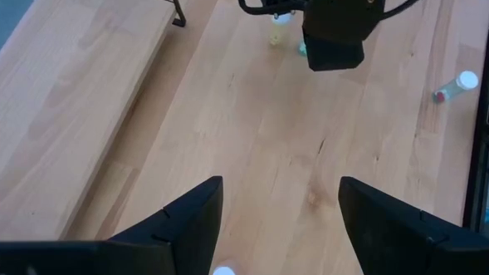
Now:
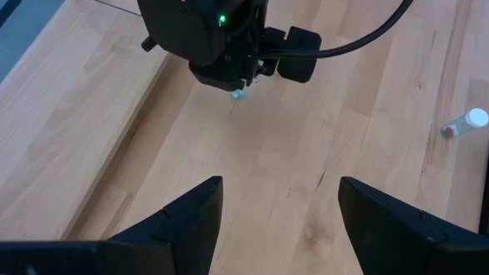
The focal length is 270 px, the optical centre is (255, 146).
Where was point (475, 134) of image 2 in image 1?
[465, 96]
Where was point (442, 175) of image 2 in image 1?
[434, 138]
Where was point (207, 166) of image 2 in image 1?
[209, 138]
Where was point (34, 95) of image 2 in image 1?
[29, 74]
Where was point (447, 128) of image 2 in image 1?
[438, 93]
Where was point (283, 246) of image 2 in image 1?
[287, 210]
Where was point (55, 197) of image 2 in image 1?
[62, 173]
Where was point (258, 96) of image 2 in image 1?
[256, 69]
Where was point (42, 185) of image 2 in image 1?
[48, 163]
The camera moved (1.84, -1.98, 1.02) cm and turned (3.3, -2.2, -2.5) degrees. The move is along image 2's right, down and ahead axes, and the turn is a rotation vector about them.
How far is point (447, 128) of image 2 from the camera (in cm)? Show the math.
In image 1: (438, 93)
Lens distortion: small
Without the rotation = (438, 93) rotated by (-3.3, 2.2, 2.5) degrees = (454, 116)
Disparity in y = 116 - 128 = -12 px
Pixels from centre = 116 - 146 = -30 px
Depth = (focal length * move down - pixels from centre * move ahead) / disparity = (270 * (-1.98) - (-30) * 1.02) / (-12) = (-534.6 - (-30.6)) / (-12) = -504 / (-12) = 42.0 cm
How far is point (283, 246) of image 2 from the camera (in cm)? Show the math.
In image 1: (287, 210)
Lens distortion: small
Without the rotation = (287, 210) rotated by (-3.3, 2.2, 2.5) degrees = (295, 229)
Disparity in y = 229 - 246 = -17 px
Pixels from centre = 229 - 146 = 83 px
Depth = (focal length * move down - pixels from centre * move ahead) / disparity = (270 * (-1.98) - 83 * 1.02) / (-17) = (-534.6 - 84.66) / (-17) = -619.26 / (-17) = 36.4 cm
